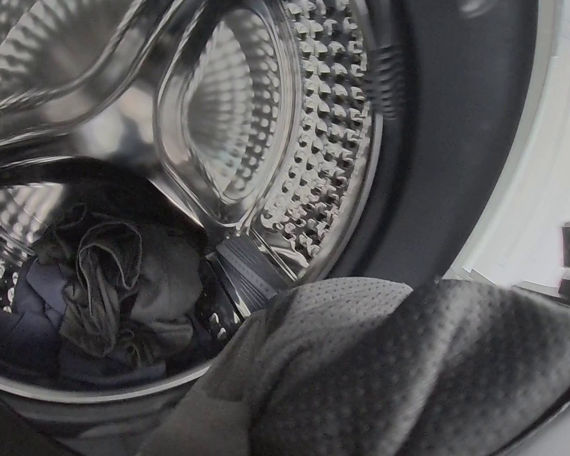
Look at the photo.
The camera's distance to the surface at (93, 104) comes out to 165 millimeters.
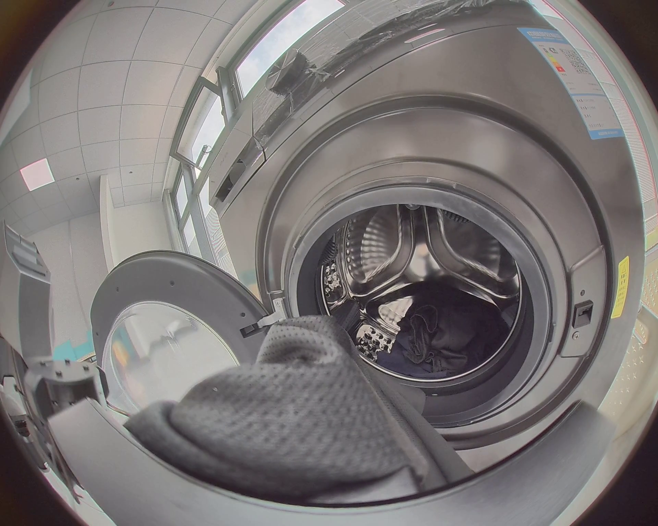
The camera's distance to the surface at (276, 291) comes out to 291 millimeters.
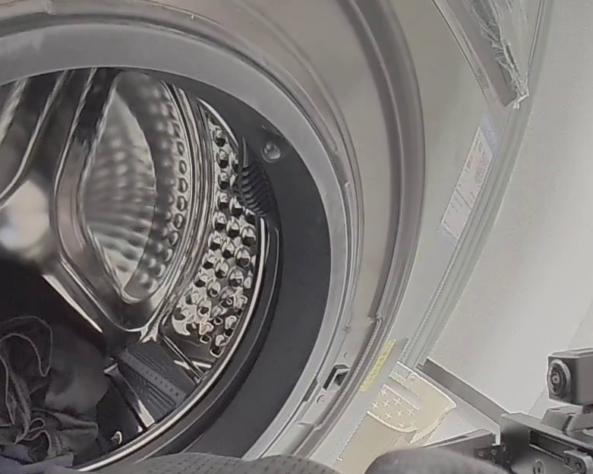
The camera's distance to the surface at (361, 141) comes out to 228 millimeters.
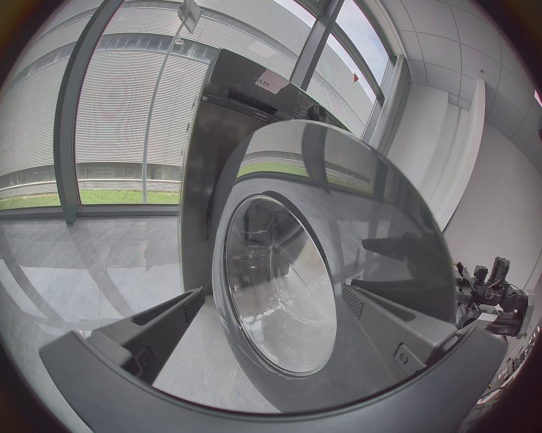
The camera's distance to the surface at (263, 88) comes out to 250 millimeters.
